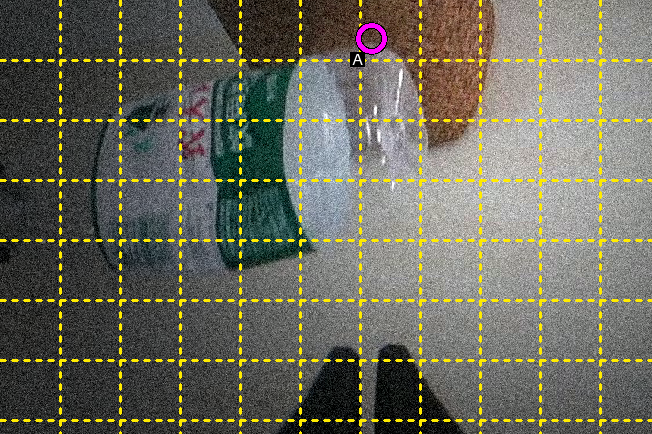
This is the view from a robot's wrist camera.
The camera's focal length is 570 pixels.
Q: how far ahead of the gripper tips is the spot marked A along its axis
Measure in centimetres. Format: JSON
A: {"result_cm": 30.9}
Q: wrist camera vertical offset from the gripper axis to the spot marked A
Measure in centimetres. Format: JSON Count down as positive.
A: {"down_cm": -6.1}
